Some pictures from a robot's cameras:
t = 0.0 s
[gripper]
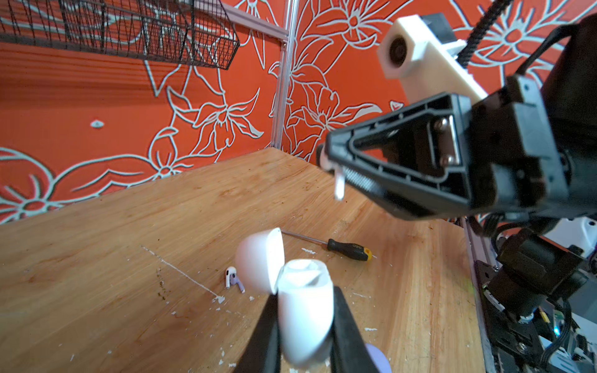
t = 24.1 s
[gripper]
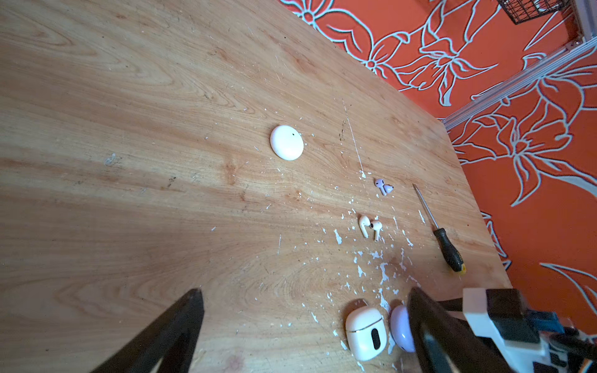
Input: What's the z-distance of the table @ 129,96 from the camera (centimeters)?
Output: 21.5
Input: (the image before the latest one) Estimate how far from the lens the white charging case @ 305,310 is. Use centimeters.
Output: 6.8
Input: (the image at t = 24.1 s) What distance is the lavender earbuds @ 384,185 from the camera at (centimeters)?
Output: 40.6
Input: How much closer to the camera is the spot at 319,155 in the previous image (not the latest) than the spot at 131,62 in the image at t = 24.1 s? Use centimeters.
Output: 9.7
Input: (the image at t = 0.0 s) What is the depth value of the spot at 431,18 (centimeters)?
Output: 15.5
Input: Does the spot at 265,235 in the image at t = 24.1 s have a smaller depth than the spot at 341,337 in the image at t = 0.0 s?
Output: no
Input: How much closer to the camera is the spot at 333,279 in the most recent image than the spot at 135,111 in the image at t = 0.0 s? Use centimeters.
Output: 21.0
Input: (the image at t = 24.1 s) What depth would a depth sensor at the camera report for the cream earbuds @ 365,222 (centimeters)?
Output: 32.8
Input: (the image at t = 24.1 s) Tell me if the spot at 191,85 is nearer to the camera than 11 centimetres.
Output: no
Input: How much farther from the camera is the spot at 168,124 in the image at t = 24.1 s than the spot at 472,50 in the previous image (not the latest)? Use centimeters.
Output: 6.2
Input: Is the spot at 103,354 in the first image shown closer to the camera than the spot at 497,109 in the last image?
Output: yes
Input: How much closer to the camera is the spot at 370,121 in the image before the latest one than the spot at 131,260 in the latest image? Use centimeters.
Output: 4.4
